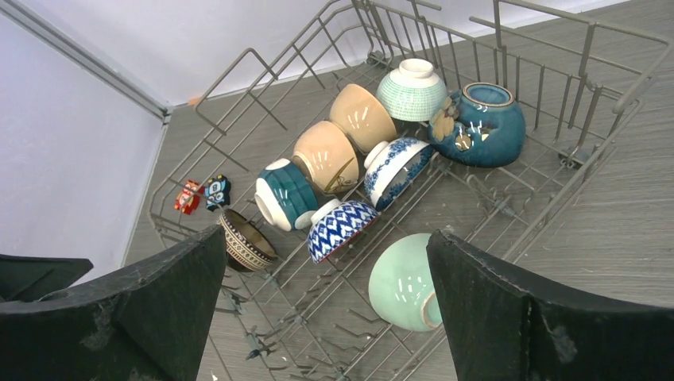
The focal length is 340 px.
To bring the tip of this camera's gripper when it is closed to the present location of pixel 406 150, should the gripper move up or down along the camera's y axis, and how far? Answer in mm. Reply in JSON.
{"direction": "up", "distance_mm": 75}

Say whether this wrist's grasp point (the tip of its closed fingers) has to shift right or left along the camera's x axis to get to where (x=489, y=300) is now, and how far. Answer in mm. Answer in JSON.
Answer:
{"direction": "right", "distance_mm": 45}

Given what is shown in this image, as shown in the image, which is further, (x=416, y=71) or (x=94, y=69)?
(x=94, y=69)

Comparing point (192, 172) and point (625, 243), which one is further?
point (192, 172)

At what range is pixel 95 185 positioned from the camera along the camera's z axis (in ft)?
2.658

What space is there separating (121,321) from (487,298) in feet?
0.299

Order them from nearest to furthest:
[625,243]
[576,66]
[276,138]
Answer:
[625,243]
[576,66]
[276,138]

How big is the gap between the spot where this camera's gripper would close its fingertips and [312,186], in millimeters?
360

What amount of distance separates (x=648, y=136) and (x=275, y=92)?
65.1 cm

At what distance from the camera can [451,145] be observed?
41.7 centimetres

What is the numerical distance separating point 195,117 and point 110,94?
0.217 m

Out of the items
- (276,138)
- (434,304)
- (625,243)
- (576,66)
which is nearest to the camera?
(434,304)

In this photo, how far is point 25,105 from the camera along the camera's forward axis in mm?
688

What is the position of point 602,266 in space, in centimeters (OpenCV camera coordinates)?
(32.4, 8.6, 40.8)

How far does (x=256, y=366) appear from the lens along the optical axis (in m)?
0.544

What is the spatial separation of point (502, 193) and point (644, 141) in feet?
0.592

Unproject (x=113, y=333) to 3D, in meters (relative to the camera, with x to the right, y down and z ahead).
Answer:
(-0.047, 0.030, 0.073)

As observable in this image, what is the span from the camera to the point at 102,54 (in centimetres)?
78.8

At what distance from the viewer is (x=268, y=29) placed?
671mm

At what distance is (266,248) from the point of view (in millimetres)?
562

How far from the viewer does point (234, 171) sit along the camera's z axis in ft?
2.402

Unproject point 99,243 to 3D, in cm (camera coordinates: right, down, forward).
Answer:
(-55.5, 11.5, 81.1)

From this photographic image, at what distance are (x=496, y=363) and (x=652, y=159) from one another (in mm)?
502

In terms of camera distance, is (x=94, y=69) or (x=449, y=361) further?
(x=94, y=69)

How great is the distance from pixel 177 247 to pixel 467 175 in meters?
0.479

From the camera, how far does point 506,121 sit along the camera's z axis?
402 mm

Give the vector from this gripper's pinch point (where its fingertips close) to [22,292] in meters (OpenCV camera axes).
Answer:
(-0.284, 0.072, 0.165)
